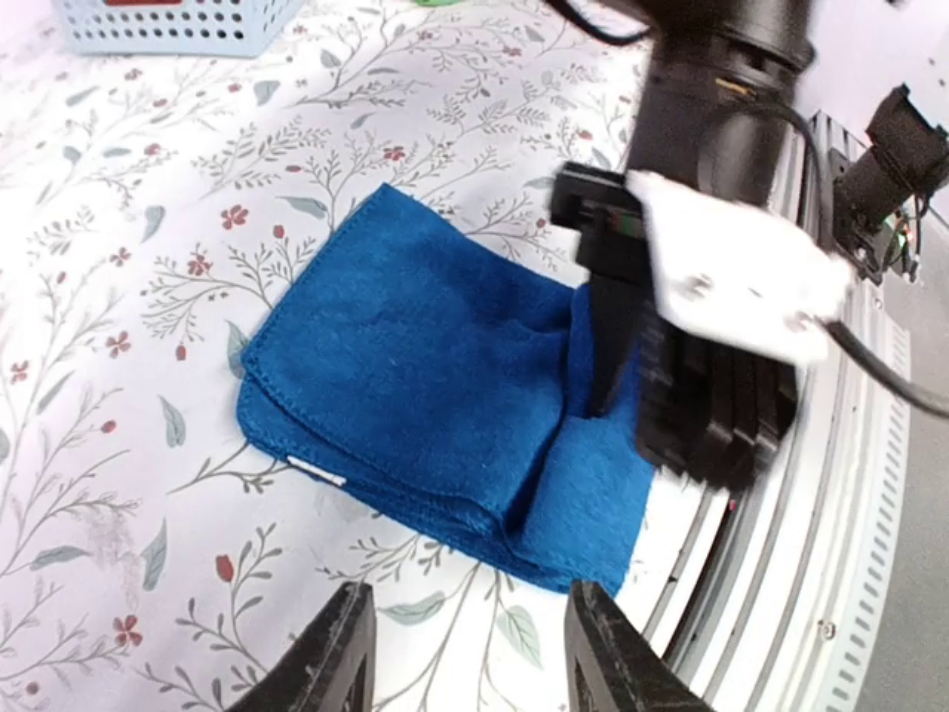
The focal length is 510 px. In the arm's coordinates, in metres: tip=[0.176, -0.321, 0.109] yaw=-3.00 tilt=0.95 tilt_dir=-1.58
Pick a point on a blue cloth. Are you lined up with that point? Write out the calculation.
Blue cloth: pixel (420, 370)
Going straight down, the gripper lands at: (417, 600)
Error right in the picture ~ -0.003 m
Error up in the picture ~ 0.096 m
Picture right, in the arm's axes = (cos(yaw), sin(yaw)) = (cos(-3.00), sin(-3.00)) = (-0.990, -0.141)
Picture up, in the arm's axes = (-sin(yaw), cos(yaw)) = (0.141, -0.990)
Move = error right * picture right + error up * picture up = -0.003 * (-0.990, -0.141) + 0.096 * (0.141, -0.990) = (0.017, -0.095) m
Goal = tip + move = (0.176, -0.321) + (0.017, -0.095) = (0.193, -0.416) m
Distance to move = sqrt(0.017**2 + (-0.095)**2) = 0.097 m
Lined up (within 0.02 m)? 0.097 >= 0.02, so no
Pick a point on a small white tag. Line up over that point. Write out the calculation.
Small white tag: pixel (337, 481)
Going straight down, the gripper lands at: (417, 600)
Error right in the picture ~ -0.035 m
Error up in the picture ~ 0.046 m
Picture right, in the arm's axes = (cos(yaw), sin(yaw)) = (cos(-3.00), sin(-3.00)) = (-0.990, -0.141)
Picture up, in the arm's axes = (-sin(yaw), cos(yaw)) = (0.141, -0.990)
Move = error right * picture right + error up * picture up = -0.035 * (-0.990, -0.141) + 0.046 * (0.141, -0.990) = (0.041, -0.041) m
Goal = tip + move = (0.176, -0.321) + (0.041, -0.041) = (0.217, -0.362) m
Distance to move = sqrt(0.041**2 + (-0.041)**2) = 0.058 m
Lined up before the move (within 0.02 m)? 0.058 >= 0.02, so no
